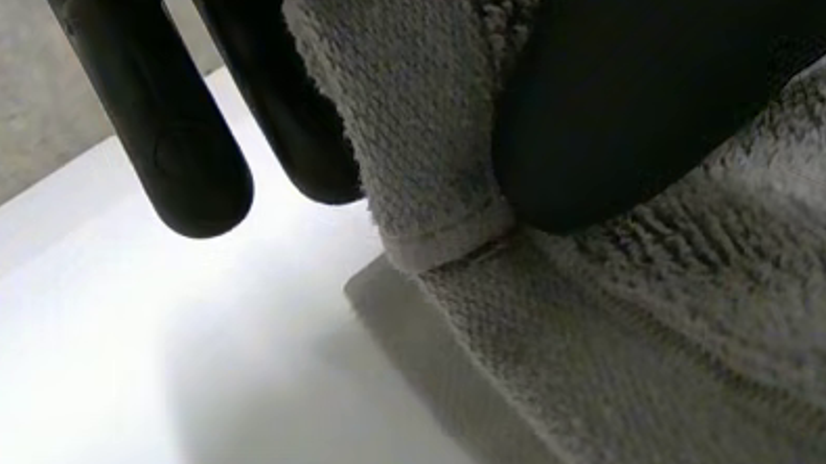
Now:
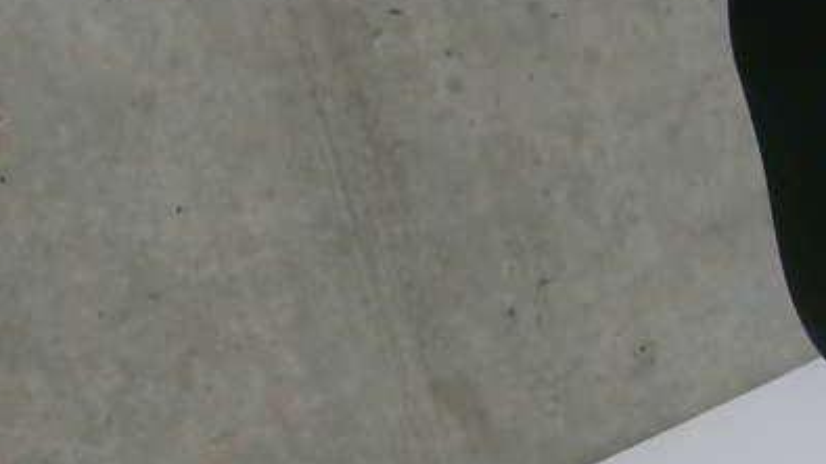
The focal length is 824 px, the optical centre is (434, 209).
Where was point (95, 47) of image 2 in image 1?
out of view
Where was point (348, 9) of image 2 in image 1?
out of view
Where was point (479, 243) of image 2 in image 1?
out of view
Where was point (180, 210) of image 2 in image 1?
out of view
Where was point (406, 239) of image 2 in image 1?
out of view
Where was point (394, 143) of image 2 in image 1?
out of view
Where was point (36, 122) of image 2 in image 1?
out of view
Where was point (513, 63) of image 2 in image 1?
out of view
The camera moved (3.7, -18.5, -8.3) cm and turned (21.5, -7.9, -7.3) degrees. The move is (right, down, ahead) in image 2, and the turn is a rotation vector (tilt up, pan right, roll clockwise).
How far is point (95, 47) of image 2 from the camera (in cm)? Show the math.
Same point in image 1: out of view, so can't triangulate
Depth by eye ≈ 60.8 cm
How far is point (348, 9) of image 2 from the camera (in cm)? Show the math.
Same point in image 1: out of view, so can't triangulate
Depth by eye ≈ 66.1 cm
